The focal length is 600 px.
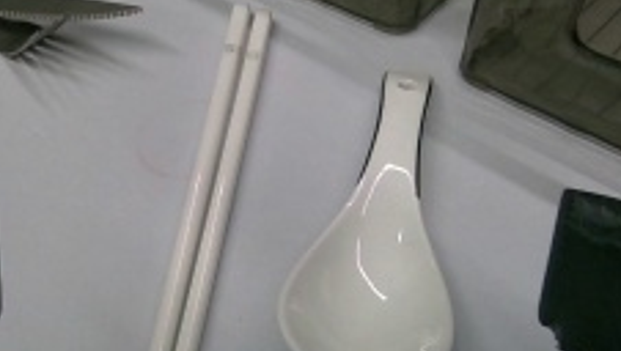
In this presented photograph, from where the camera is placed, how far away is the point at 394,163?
195 mm

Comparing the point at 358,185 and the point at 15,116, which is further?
the point at 15,116

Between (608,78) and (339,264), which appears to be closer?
(339,264)

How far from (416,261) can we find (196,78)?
115mm

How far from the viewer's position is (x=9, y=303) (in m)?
0.168

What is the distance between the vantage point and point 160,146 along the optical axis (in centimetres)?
21.0

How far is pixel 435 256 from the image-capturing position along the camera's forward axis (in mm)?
175

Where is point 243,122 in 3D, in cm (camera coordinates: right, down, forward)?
(-2.5, -2.0, 21.8)

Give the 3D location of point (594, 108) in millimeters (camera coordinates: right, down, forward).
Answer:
(88, -21, 205)

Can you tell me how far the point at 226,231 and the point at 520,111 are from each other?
111 millimetres

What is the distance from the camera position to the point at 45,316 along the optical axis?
165 mm

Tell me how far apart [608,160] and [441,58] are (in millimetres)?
69

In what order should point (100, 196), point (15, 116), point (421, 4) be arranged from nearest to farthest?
point (100, 196) < point (15, 116) < point (421, 4)

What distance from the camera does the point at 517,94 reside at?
0.726 ft

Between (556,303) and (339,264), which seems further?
(339,264)

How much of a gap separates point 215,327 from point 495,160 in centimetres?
10.6

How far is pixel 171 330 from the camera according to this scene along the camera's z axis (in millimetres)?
163

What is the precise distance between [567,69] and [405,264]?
0.084 metres

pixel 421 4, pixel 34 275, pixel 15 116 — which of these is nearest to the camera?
pixel 34 275

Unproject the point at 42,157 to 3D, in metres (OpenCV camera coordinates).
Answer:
(-0.098, -0.006, 0.207)

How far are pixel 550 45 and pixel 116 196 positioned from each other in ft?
0.485

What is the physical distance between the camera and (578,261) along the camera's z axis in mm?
90

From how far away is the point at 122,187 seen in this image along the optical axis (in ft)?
0.648
